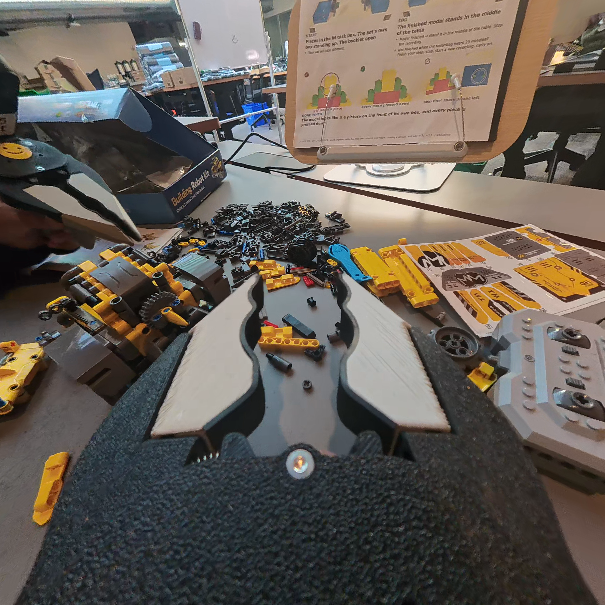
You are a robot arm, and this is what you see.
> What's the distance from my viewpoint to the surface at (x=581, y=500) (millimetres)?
Somewhere near 132 millimetres.
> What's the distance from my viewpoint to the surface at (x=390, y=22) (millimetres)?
Somewhere near 349 millimetres.
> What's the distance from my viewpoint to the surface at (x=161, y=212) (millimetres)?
Somewhere near 435 millimetres.
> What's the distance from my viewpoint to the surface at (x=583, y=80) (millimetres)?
Somewhere near 960 millimetres.
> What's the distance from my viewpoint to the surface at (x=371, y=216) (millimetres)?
Somewhere near 388 millimetres.
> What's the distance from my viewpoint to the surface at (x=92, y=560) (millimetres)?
Somewhere near 40 millimetres.
